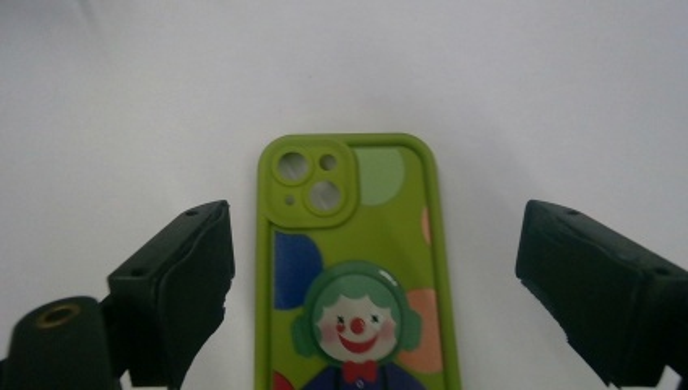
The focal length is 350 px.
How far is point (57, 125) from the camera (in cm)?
16.2
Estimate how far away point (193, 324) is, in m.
0.070
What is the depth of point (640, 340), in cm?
5.8
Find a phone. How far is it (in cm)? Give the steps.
Pixel: (354, 322)
Opposite edges: (257, 261), (445, 261)
Apparent size = 445 - 257 = 188 px
Real size ≈ 7.5 cm
Distance from the camera = focal length × real size / apparent size = 350 × 7.5 / 188 = 14.0 cm
